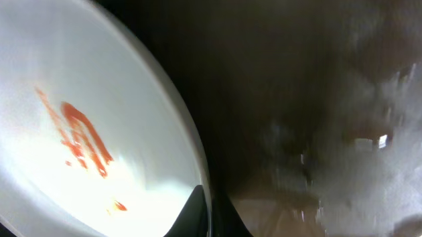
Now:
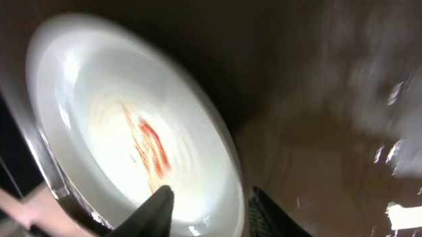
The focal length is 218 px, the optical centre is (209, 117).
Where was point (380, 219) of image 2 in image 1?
out of view
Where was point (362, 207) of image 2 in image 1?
out of view
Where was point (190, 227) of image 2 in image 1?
out of view
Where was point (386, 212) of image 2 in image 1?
out of view
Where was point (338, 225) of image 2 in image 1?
out of view
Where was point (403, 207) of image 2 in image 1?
out of view
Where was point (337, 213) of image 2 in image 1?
out of view
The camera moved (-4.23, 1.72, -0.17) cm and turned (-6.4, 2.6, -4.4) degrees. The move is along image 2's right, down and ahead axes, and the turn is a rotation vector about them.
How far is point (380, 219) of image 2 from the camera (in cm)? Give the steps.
Same point in image 1: out of view, so can't triangulate
Depth ~ 10.3 cm
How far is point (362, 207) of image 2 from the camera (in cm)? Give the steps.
Same point in image 1: out of view, so can't triangulate
Depth ~ 10.5 cm
